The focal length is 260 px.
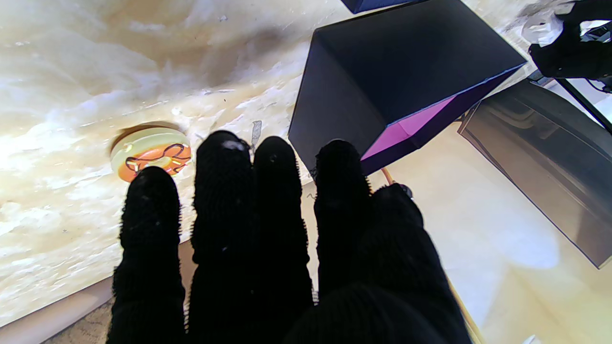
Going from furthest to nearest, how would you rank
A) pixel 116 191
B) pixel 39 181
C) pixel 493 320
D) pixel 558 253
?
pixel 558 253
pixel 493 320
pixel 116 191
pixel 39 181

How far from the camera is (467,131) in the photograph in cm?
67.7

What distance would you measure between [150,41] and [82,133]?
67 mm

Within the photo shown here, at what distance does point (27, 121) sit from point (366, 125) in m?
0.167

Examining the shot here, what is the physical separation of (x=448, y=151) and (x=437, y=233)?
21.8 centimetres

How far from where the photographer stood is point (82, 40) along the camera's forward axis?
0.331 ft

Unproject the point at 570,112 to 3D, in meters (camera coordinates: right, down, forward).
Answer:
(0.812, -0.169, 0.754)

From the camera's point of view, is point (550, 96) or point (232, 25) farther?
point (550, 96)

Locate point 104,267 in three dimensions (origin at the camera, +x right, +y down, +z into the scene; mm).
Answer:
(-245, 126, 336)

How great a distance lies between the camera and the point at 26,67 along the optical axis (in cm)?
9.8

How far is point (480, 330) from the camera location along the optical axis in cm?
44.9

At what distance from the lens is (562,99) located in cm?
78.3

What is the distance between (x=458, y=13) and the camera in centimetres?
18.3

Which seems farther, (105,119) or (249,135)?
(249,135)

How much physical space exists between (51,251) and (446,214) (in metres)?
0.628

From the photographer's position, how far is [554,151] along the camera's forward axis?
2.187 ft

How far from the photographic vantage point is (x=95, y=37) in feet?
0.335

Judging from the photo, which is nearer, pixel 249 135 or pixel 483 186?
pixel 249 135

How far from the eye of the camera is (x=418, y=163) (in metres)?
0.609

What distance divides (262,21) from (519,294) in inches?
25.15

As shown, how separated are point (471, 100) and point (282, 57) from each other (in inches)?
6.31

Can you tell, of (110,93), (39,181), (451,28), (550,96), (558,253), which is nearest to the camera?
(110,93)

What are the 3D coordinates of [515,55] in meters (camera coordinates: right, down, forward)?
(0.147, -0.076, 0.171)
